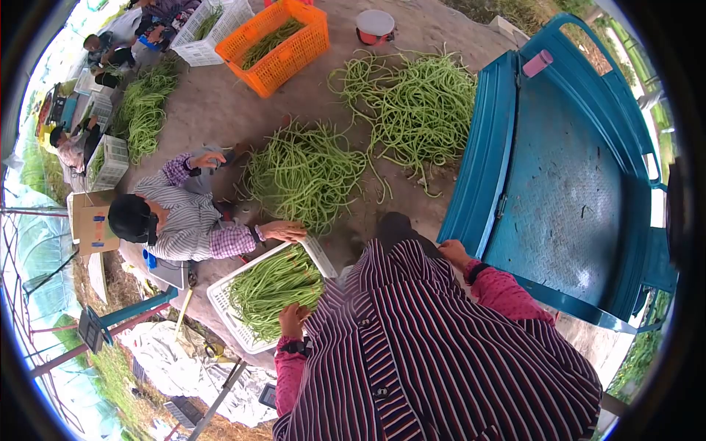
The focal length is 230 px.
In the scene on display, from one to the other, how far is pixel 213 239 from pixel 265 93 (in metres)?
0.932

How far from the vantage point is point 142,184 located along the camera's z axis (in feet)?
2.285

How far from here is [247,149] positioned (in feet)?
4.087

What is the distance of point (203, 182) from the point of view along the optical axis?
101.4cm

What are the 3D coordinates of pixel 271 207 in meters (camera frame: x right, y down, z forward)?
(-0.364, -0.039, 1.175)

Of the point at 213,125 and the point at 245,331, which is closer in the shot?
the point at 245,331

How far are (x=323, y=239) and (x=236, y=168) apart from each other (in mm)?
691

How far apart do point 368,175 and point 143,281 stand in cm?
259.4

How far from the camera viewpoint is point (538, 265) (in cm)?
62.6

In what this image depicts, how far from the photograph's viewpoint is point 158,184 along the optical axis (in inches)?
29.86

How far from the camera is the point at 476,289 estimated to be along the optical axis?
0.391 metres

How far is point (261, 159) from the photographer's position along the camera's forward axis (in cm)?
117.7

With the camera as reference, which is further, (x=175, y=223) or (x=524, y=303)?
(x=175, y=223)

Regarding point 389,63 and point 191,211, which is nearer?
point 191,211

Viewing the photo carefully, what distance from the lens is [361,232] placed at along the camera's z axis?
4.005 feet

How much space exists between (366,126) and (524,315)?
1226 millimetres

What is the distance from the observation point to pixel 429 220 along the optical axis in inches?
48.56

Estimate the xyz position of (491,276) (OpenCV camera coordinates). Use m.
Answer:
(0.306, 0.123, 0.368)

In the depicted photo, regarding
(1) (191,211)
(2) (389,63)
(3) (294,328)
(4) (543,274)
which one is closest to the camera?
(3) (294,328)

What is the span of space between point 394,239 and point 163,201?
3.066 feet

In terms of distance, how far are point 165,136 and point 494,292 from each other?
2.072 meters

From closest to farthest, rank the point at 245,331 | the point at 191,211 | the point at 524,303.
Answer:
1. the point at 524,303
2. the point at 191,211
3. the point at 245,331

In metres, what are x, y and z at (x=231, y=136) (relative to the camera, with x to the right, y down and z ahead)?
(-0.694, -0.505, 1.268)
